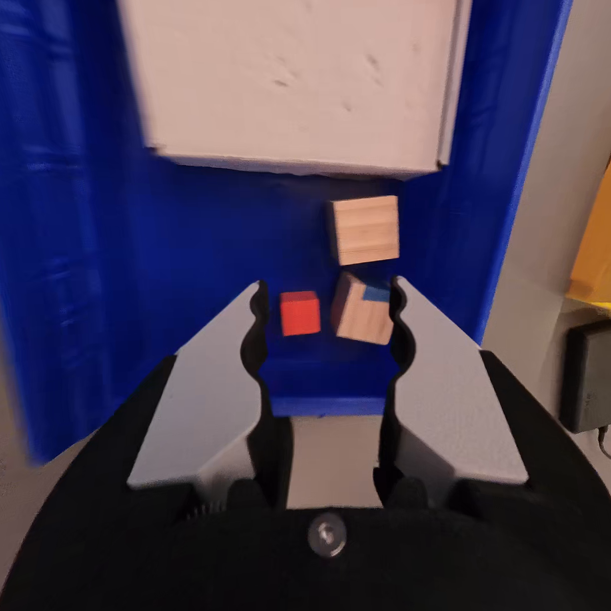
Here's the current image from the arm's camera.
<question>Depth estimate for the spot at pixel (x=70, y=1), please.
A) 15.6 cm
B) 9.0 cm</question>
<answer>A)</answer>
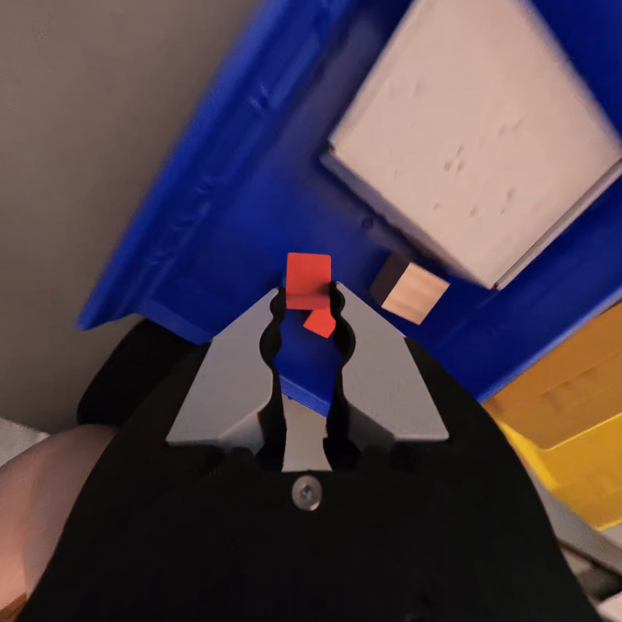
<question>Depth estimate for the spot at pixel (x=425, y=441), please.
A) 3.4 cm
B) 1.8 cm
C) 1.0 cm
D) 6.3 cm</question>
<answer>D)</answer>
